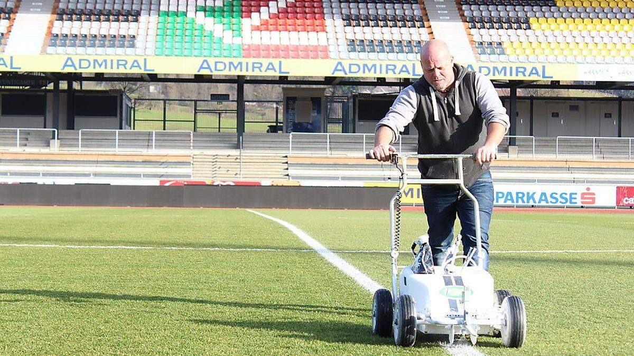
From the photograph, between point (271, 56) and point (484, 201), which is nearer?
point (484, 201)

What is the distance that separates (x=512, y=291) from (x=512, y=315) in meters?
2.66

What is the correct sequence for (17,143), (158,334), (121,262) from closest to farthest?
(158,334) < (121,262) < (17,143)

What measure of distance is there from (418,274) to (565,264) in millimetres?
5156

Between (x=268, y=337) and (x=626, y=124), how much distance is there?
38.4 meters

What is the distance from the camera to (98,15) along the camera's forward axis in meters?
36.2

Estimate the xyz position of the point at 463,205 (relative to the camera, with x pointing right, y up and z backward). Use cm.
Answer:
(89, -17, -507)

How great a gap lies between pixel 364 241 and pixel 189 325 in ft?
24.2

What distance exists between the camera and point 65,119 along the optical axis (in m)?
37.7

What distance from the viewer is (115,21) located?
35781mm

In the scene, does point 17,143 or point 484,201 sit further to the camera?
point 17,143

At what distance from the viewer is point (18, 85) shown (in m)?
37.4

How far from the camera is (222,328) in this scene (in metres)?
4.97

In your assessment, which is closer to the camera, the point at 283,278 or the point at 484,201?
the point at 484,201

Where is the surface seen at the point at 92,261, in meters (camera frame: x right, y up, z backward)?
(-2.40, -0.89, -8.94)

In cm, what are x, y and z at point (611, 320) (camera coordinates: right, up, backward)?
(189, -92, -538)

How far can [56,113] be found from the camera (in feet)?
111

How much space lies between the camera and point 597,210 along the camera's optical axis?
97.6 ft

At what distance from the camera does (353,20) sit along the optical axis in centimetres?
3700

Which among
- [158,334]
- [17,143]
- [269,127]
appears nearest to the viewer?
[158,334]

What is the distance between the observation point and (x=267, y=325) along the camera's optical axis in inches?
201

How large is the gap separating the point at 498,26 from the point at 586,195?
10.3 meters

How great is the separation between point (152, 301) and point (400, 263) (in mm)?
3663
